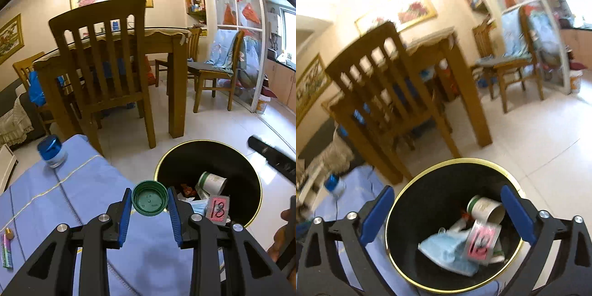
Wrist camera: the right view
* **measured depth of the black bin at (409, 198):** 27.7 cm
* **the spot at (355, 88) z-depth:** 54.4 cm
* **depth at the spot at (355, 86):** 53.7 cm
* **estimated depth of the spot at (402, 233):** 23.9 cm
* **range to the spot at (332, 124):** 177.4 cm
